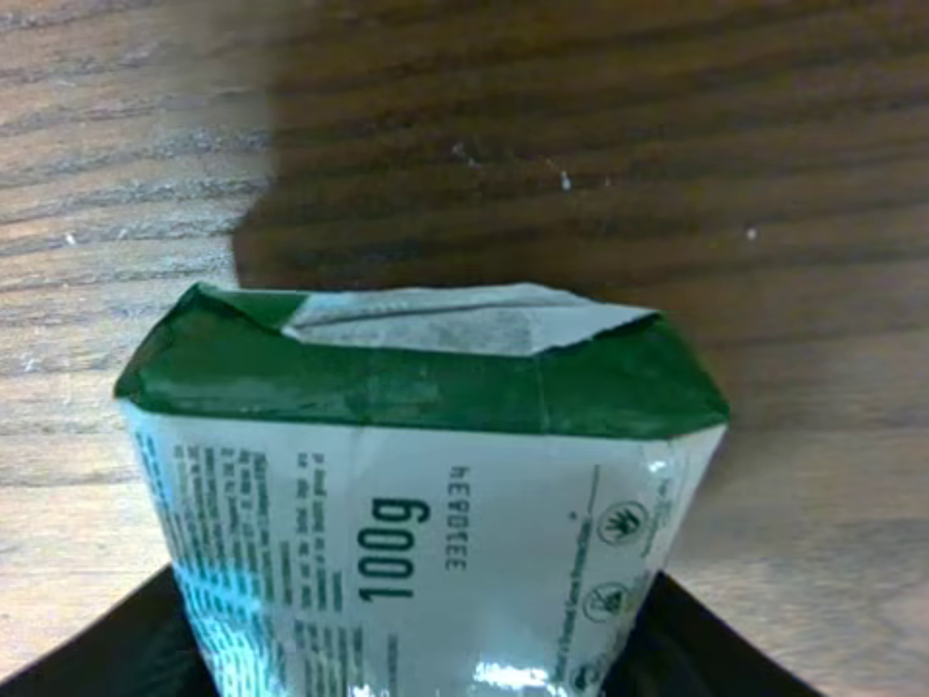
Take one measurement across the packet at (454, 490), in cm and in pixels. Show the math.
True size ≈ 5.0 cm
Opposite edges: (151, 490), (693, 490)
Apparent size = 693 − 151 = 542 px
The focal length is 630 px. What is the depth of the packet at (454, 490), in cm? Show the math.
Distance = focal length × true size ÷ apparent size = 630 × 5.0 ÷ 542 = 5.8 cm
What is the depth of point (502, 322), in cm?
6.5
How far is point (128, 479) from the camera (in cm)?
9.7
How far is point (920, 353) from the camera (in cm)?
7.6
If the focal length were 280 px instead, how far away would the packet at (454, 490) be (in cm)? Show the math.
Distance = focal length × true size ÷ apparent size = 280 × 5.0 ÷ 542 = 2.6 cm
